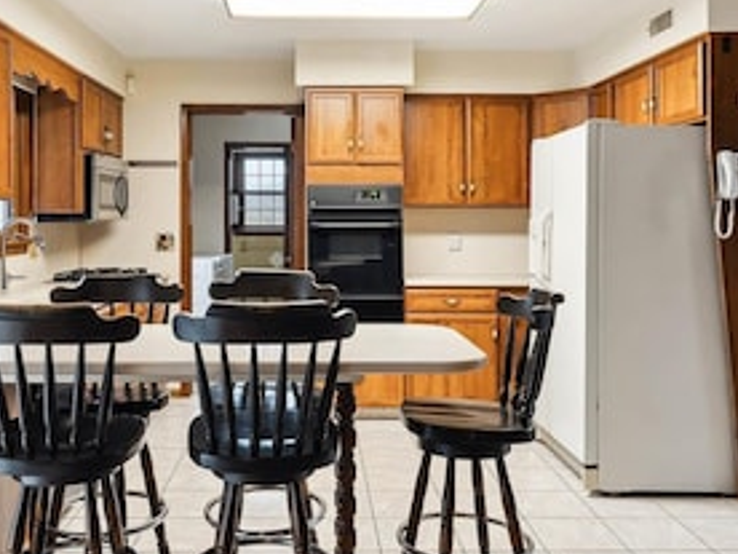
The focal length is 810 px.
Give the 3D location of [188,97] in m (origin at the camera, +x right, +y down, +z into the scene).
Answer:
(-1.27, -1.26, 5.50)

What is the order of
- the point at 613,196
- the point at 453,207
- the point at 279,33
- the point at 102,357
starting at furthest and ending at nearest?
the point at 453,207 > the point at 279,33 > the point at 613,196 > the point at 102,357

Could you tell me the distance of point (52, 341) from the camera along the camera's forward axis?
6.33ft

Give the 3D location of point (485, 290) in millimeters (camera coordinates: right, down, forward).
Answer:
(724, 69, 5227)

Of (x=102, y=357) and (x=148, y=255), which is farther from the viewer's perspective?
(x=148, y=255)

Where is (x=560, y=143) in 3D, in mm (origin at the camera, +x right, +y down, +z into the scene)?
(963, -693, 4156)

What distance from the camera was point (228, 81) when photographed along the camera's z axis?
217 inches

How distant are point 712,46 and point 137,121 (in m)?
3.64

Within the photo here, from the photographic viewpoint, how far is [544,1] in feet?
13.7

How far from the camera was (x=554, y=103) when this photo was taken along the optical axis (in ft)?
17.7

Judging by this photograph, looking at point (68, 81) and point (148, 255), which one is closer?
point (68, 81)

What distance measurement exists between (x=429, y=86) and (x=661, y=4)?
5.46 feet

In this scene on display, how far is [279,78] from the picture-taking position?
5553mm

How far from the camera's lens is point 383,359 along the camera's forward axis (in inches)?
89.1

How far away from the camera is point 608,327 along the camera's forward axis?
386 cm

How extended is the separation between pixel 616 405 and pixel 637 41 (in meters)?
1.99

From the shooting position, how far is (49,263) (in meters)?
4.78

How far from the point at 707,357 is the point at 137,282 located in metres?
2.59

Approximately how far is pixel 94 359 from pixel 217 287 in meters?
0.59

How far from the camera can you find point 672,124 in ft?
13.1

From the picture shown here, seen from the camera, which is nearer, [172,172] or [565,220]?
[565,220]

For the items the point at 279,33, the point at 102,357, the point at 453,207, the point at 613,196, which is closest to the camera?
the point at 102,357

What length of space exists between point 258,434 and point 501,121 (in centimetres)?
382
